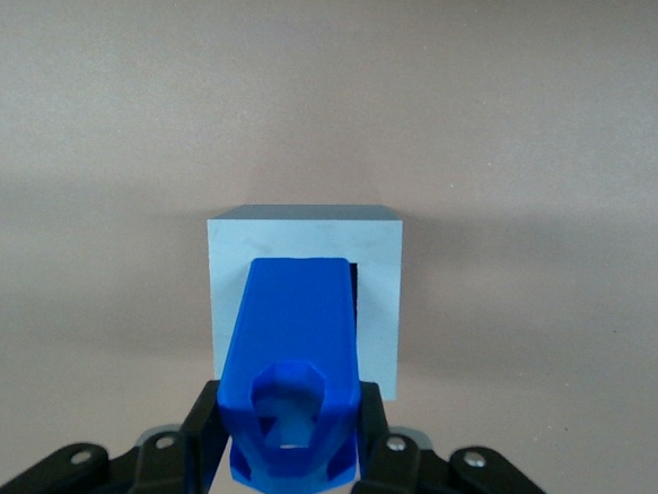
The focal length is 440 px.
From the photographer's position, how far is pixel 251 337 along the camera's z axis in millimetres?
151

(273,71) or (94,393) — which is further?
(94,393)

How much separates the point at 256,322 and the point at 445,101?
18.4 centimetres

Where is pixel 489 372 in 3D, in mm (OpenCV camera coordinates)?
(109, 85, 295)

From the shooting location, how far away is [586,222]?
0.276 meters

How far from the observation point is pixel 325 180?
273 millimetres

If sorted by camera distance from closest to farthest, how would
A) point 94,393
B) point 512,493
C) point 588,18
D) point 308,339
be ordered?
point 512,493 < point 308,339 < point 588,18 < point 94,393

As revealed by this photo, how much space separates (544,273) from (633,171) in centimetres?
8.2

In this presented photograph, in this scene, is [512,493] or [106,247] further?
[106,247]

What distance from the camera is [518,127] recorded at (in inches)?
10.46

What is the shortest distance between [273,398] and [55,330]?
0.226 m

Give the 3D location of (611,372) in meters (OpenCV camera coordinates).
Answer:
(0.191, 0.085, 0.294)

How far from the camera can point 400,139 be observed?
0.268m

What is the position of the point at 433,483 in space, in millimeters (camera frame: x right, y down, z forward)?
(24, 54, 98)

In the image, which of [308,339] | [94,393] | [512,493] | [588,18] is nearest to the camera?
[512,493]

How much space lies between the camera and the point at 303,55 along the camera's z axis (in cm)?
25.9

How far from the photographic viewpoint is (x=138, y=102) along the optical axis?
0.870ft

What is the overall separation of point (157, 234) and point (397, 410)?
0.201 meters

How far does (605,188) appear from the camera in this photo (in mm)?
272

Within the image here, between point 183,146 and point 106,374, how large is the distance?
0.546 feet

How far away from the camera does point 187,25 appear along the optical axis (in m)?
0.257

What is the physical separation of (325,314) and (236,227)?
63mm

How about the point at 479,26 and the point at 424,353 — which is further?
the point at 424,353
